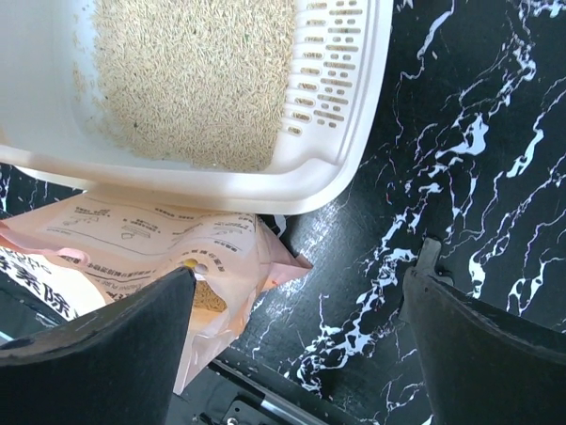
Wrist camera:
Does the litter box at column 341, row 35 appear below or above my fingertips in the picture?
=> In the picture, the litter box at column 341, row 35 is above the fingertips.
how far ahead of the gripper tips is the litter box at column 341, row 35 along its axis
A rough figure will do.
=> 0.22m or so.
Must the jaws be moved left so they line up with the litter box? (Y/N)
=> N
